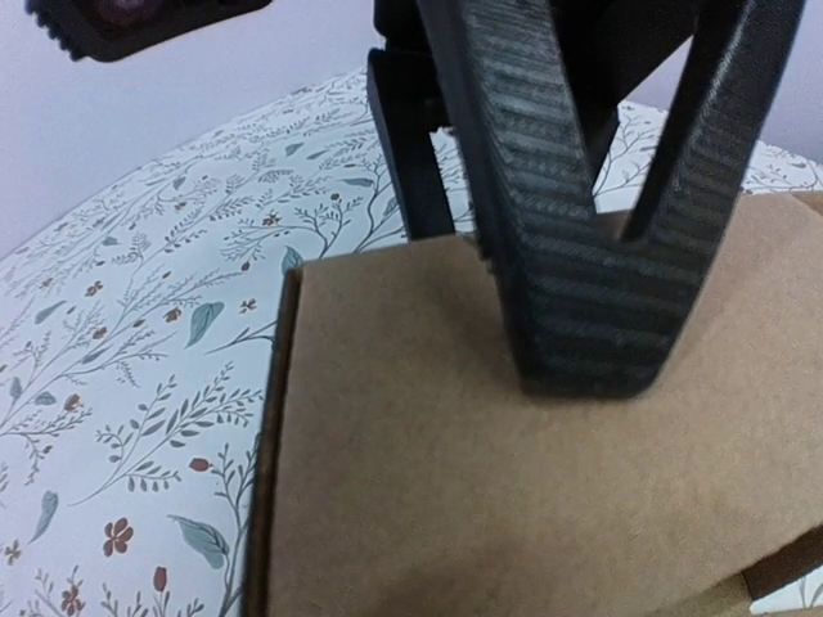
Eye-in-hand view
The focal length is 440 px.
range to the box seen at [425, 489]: 1.4 inches.
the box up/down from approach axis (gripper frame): 2.2 inches up.
